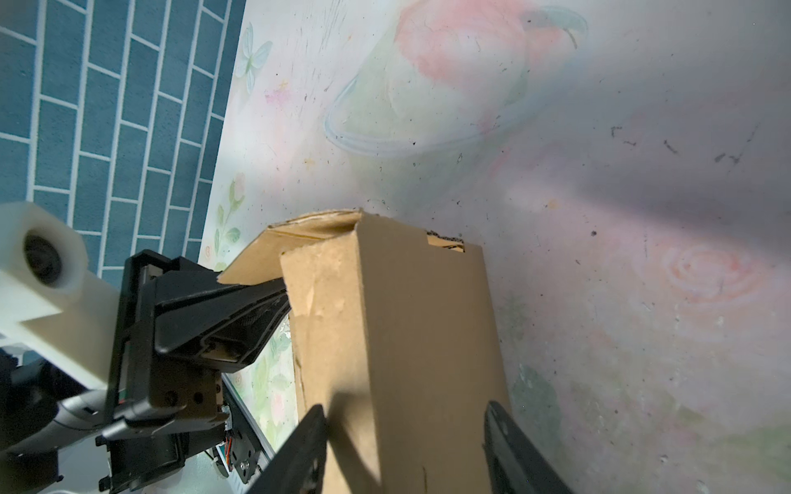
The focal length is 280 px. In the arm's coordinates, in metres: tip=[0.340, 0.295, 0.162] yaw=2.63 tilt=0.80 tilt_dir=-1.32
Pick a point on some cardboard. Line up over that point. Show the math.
Cardboard: at (369, 263)
Going straight down, the gripper lands at: (399, 418)
Offset right in the picture ≈ -0.010 m
Offset up in the picture ≈ 0.050 m
Picture right, in the arm's axes = (cos(yaw), sin(yaw)) = (cos(2.63), sin(2.63)) = (-0.872, 0.490)
Picture up, in the arm's axes = (-sin(yaw), cos(yaw)) = (-0.490, -0.872)
Move = offset right * picture right + offset up * picture up = -0.010 * (-0.872, 0.490) + 0.050 * (-0.490, -0.872) = (-0.016, -0.049) m
New position = tip + move = (0.340, 0.295) + (-0.016, -0.049) = (0.324, 0.246) m
Distance to move = sqrt((-0.016)^2 + (-0.049)^2) = 0.052 m
Already lined up (within 0.02 m)? 0.052 >= 0.02, so no
